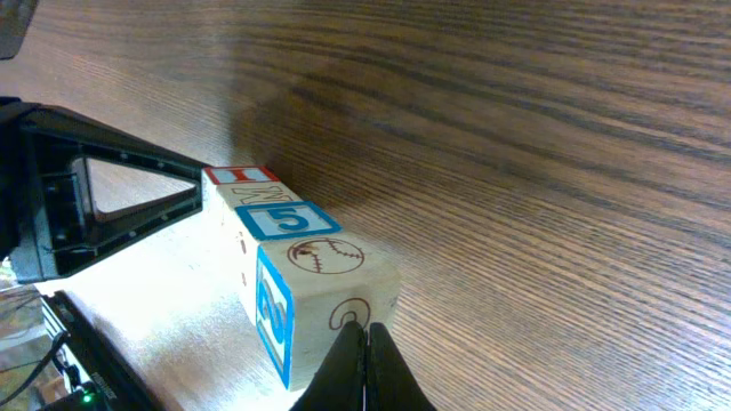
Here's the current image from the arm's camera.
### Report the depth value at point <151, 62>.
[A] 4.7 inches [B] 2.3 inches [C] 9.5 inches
C

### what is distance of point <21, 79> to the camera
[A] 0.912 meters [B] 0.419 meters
B

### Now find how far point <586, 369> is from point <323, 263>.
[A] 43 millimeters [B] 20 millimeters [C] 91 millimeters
C

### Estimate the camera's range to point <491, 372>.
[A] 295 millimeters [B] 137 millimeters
B

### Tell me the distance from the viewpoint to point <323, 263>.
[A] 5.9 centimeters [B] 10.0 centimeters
B

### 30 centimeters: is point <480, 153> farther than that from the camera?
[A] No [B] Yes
A

